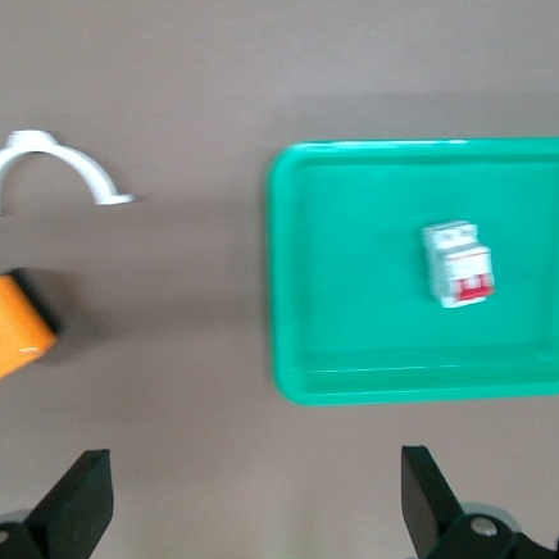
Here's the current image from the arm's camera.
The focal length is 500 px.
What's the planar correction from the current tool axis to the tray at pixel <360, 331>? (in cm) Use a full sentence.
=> Aligning the claw with the tray at pixel <360, 331> in the gripper's frame takes 8.9 cm right and 3.9 cm down.
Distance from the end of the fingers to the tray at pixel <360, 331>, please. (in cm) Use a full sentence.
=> From the fingertips, the distance to the tray at pixel <360, 331> comes to 36.6 cm.
